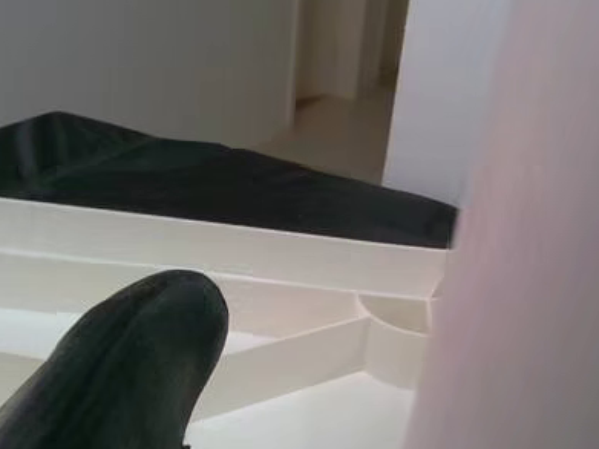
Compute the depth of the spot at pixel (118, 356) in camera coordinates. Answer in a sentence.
Seen from the camera, the spot at pixel (118, 356) lies at a depth of 7.3 cm.

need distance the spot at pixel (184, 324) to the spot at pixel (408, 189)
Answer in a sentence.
The real-world distance between the spot at pixel (184, 324) and the spot at pixel (408, 189) is approximately 42.7 cm.

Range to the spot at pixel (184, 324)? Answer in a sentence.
The z-distance from the camera to the spot at pixel (184, 324) is 8.8 cm.

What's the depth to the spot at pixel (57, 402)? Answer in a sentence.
The spot at pixel (57, 402) sits 6.6 cm from the camera.

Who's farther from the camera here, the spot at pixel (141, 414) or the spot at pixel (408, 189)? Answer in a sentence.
Ranking the spot at pixel (141, 414) and the spot at pixel (408, 189) by depth, the farther comes out as the spot at pixel (408, 189).

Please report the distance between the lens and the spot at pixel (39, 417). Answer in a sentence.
The scene depth at the spot at pixel (39, 417) is 6.4 cm.

